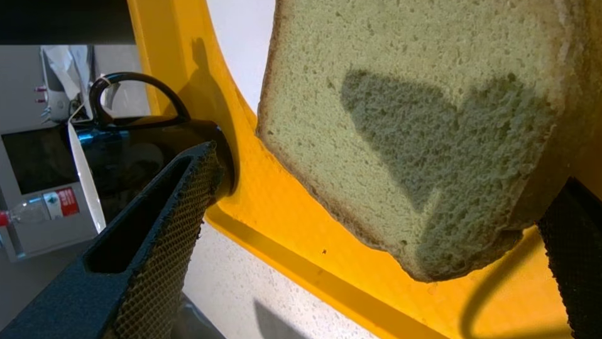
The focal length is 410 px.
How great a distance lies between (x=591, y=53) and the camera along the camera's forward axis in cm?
7.7

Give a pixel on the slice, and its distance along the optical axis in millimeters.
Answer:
(433, 116), 108 millimeters

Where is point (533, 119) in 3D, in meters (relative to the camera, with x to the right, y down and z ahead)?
(0.050, -0.011, 0.083)

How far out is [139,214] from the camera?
0.298 ft

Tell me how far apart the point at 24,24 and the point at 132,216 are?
13.58 inches

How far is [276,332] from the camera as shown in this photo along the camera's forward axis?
0.349 m

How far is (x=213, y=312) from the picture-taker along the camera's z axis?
0.488 metres

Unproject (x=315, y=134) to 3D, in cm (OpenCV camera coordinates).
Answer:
(0.6, -1.4, 16.1)

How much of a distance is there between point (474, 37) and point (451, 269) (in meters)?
0.060

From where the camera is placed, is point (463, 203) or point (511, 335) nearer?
point (463, 203)

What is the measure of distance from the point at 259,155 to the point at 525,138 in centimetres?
21.5

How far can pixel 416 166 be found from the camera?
115 mm

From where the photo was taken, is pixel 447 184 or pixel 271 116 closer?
pixel 447 184

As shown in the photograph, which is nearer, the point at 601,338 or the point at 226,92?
the point at 601,338

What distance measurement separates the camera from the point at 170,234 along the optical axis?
9.0cm

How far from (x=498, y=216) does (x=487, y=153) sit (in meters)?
0.015

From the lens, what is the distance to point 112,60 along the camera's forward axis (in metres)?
0.577

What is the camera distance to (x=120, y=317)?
0.223 feet
